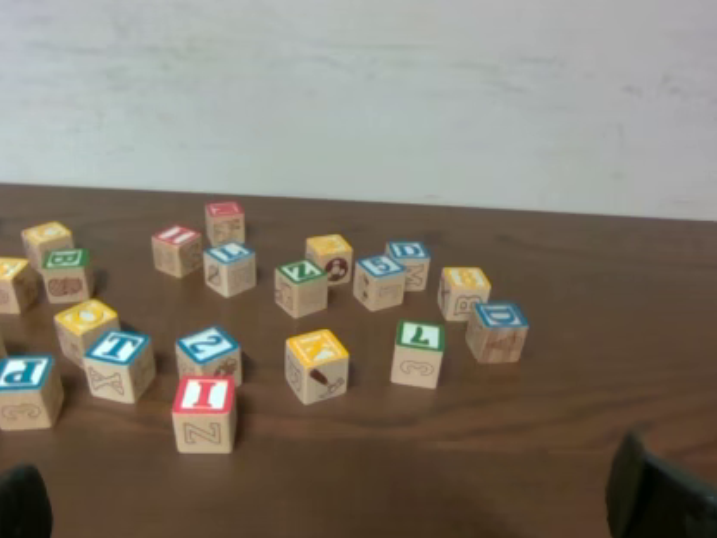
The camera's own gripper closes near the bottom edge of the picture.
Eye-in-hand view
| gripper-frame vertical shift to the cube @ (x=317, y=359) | down 9.3 cm |
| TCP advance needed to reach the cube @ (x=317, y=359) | 21.5 cm |
